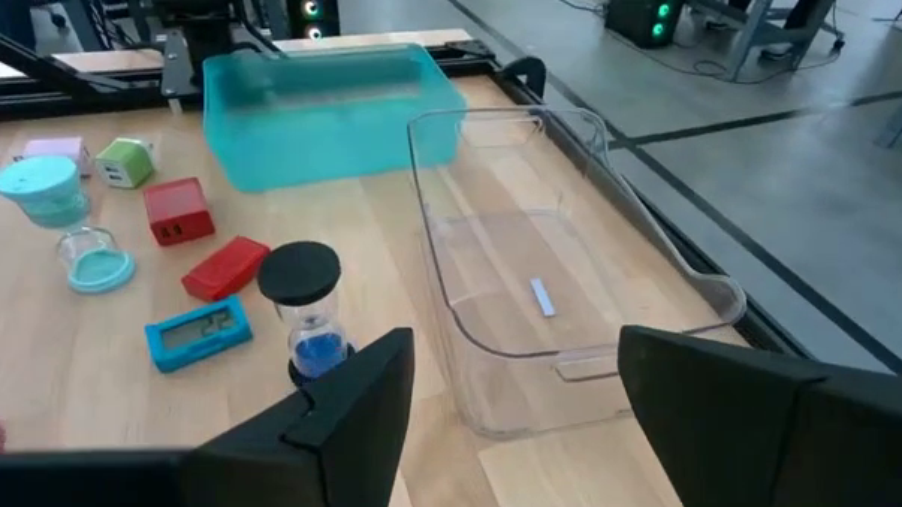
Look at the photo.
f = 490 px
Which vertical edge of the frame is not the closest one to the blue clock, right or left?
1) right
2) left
1
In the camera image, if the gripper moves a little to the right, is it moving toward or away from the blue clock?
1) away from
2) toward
1
